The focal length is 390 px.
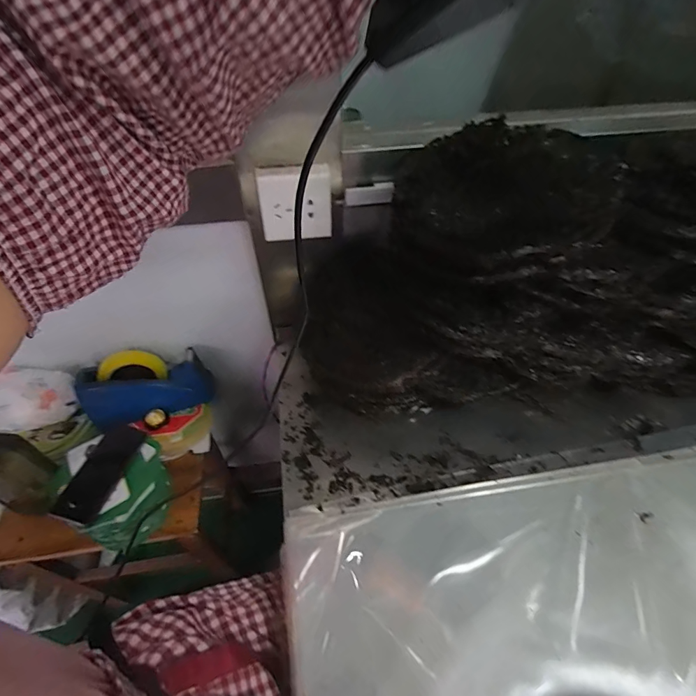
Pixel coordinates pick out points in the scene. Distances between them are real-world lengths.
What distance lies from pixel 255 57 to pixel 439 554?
45.1cm

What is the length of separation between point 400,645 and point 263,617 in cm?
15.8

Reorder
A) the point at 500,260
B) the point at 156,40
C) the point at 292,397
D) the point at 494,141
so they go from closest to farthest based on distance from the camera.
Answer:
1. the point at 156,40
2. the point at 500,260
3. the point at 494,141
4. the point at 292,397

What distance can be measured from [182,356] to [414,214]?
523mm

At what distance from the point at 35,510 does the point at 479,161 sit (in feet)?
2.828

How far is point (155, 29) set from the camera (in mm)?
139

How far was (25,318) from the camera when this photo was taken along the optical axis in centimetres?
17.0

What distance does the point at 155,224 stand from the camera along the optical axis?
0.625ft

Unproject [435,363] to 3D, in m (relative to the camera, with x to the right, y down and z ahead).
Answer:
(0.101, 0.017, 0.458)

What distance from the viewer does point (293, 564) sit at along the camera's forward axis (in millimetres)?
428

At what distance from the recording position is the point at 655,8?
5.671 feet

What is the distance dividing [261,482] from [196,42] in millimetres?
1098

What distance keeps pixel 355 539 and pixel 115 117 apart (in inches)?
16.53

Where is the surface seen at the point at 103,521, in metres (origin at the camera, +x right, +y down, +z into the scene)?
(-0.361, 0.257, 0.583)

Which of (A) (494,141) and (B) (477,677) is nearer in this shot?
(B) (477,677)

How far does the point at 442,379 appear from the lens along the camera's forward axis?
490 mm

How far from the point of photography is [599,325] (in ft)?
1.521

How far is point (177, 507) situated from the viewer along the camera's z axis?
0.687 meters

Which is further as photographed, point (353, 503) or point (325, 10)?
point (353, 503)

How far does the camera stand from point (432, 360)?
0.452 meters

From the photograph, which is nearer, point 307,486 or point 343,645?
point 343,645

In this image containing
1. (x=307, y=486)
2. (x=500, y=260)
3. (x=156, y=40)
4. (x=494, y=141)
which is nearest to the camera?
(x=156, y=40)

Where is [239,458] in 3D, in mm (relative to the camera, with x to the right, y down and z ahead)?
(-292, 295, 1060)
